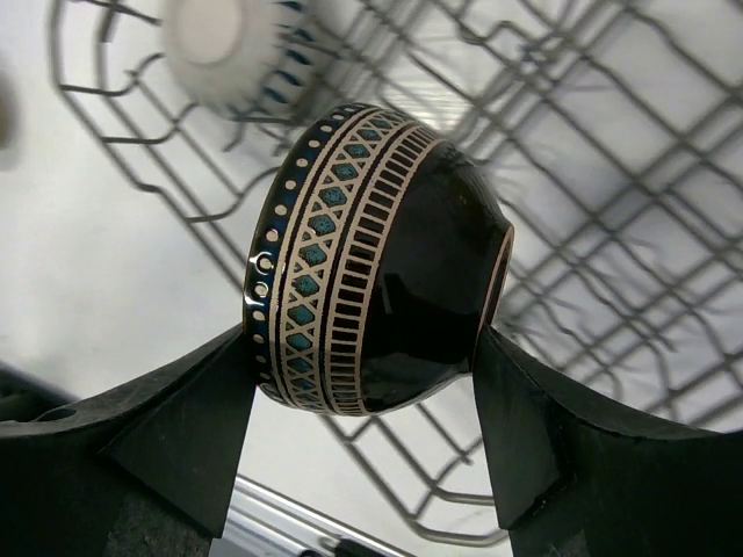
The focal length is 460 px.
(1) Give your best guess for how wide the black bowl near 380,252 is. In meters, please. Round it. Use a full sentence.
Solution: The width across the black bowl near 380,252 works out to 0.07 meters.
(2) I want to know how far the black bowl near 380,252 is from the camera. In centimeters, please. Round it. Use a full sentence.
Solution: Along the camera's viewing axis, the black bowl near 380,252 is 12 centimeters out.
